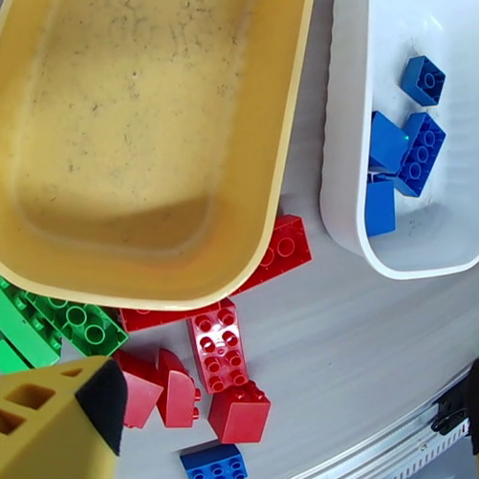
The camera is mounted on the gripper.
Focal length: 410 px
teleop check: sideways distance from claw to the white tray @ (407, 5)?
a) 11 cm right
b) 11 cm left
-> a) 11 cm right
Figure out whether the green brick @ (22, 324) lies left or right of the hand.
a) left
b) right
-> a) left
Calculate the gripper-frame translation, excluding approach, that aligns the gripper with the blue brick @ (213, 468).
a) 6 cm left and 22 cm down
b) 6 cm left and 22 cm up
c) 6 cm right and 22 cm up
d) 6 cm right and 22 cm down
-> a) 6 cm left and 22 cm down
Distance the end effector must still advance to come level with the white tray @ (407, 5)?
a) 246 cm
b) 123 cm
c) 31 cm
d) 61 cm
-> c) 31 cm
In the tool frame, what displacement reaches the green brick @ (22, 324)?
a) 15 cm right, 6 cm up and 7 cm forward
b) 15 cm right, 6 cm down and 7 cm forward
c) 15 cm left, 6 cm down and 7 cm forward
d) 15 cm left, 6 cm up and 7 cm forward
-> c) 15 cm left, 6 cm down and 7 cm forward
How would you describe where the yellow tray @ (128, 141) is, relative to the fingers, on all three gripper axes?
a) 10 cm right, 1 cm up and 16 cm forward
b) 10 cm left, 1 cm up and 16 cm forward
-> b) 10 cm left, 1 cm up and 16 cm forward
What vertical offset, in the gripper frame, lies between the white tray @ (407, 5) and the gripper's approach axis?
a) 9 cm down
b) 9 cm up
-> b) 9 cm up
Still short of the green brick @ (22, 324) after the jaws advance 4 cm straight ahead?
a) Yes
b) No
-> a) Yes
